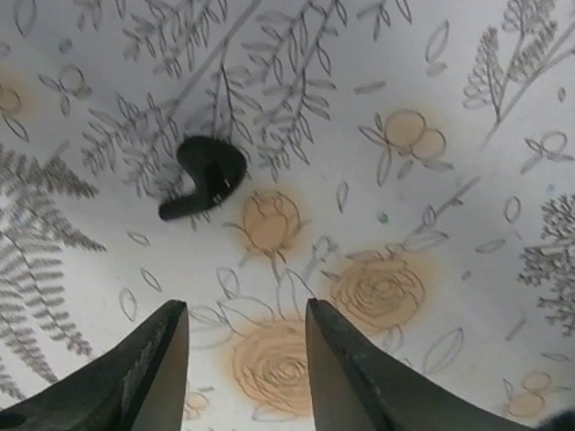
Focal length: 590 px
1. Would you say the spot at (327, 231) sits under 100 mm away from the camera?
No
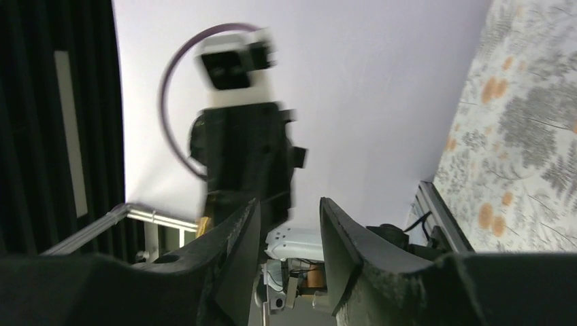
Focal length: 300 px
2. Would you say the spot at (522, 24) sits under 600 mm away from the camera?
Yes
